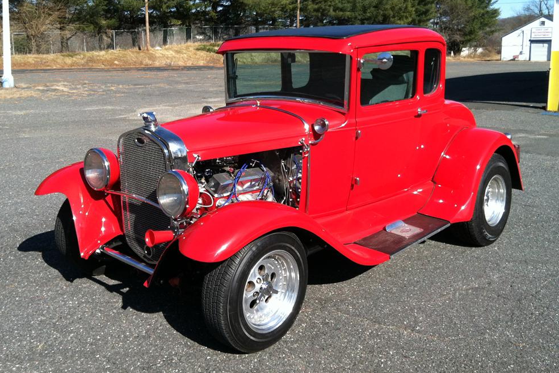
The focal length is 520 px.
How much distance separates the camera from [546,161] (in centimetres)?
840

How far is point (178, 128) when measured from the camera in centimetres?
366

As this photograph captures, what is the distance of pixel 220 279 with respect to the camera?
3.04 m

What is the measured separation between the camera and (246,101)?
4.50 metres

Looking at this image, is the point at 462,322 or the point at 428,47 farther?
the point at 428,47

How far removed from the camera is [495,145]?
487cm

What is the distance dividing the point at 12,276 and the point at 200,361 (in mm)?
2066

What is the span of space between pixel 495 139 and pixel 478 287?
5.05 feet

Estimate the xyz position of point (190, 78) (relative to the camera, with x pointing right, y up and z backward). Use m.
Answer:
(-4.26, 5.18, -24.79)

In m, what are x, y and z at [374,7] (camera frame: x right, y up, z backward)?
(8.66, 16.23, -47.10)

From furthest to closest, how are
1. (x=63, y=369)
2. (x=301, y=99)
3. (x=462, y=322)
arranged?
(x=301, y=99) > (x=462, y=322) > (x=63, y=369)

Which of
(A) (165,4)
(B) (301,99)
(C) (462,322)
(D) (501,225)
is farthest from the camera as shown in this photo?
(A) (165,4)

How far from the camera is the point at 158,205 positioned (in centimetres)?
345

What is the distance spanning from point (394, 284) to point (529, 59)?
204 feet

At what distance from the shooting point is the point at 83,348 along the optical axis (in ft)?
10.6

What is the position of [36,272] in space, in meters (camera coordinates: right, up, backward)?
(-2.03, -0.72, -4.34)

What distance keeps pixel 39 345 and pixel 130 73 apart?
82.7 feet

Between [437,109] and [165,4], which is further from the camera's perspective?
[165,4]

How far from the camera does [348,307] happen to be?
12.4 feet

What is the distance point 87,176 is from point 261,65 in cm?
171

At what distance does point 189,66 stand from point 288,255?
3300cm

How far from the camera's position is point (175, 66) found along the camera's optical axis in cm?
3528
